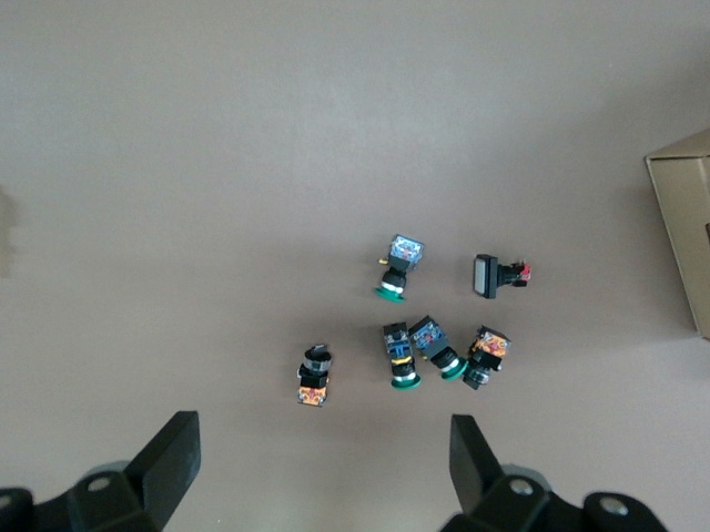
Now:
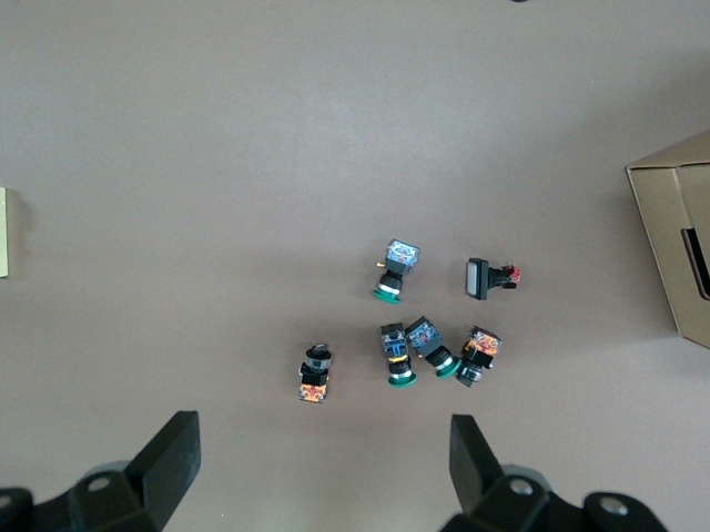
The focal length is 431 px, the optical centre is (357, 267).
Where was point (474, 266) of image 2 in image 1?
[482, 263]
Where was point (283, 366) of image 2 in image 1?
[281, 368]
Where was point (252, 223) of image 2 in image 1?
[247, 217]
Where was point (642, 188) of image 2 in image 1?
[663, 180]
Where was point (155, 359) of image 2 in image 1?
[147, 360]
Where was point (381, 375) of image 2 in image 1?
[383, 377]
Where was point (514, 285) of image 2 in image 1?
[524, 283]
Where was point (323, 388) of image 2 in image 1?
[323, 391]
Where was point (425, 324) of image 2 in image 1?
[430, 324]
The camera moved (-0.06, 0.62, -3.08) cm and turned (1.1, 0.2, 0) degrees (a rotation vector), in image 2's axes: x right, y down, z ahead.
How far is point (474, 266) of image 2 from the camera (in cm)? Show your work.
Match in image 1: (482, 263)
Lens distortion: small
With the camera's turn undone = (482, 263) rotated by (-1.1, -0.2, 0) degrees = (480, 271)
Disparity in x = 480 - 474 = 6 px, too small to triangulate
Depth by eye ≈ 54.6 cm
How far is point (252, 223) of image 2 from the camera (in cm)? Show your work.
Match in image 1: (247, 217)
Lens distortion: small
With the camera's turn undone = (247, 217) rotated by (-1.1, -0.2, 0) degrees = (246, 225)
Disparity in x = 246 - 252 = -6 px, too small to triangulate
Depth by eye ≈ 56.4 cm
